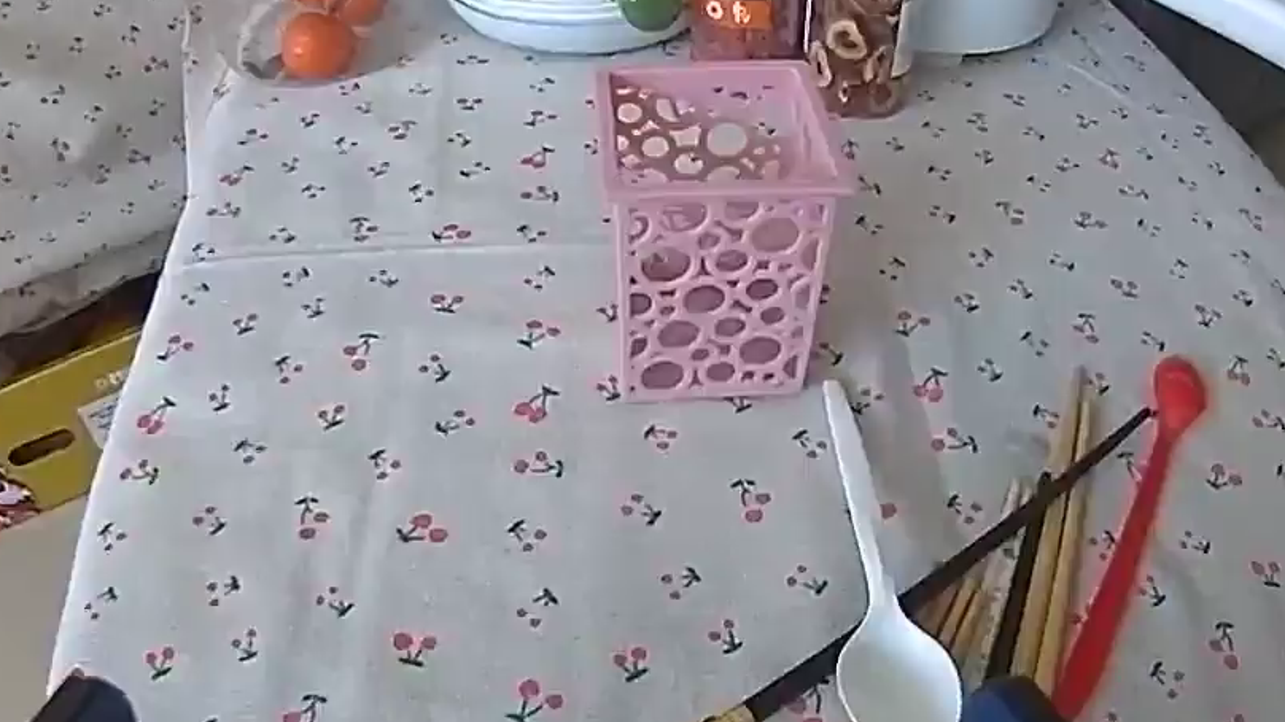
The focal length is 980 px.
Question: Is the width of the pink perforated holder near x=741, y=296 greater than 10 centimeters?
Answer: No.

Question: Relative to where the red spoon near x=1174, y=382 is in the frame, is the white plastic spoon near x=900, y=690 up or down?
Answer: down

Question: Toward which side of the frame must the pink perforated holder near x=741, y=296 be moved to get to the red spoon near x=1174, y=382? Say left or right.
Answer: right

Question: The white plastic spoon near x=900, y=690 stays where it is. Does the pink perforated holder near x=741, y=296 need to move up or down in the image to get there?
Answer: down

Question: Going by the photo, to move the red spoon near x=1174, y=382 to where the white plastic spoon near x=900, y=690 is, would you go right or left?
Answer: left

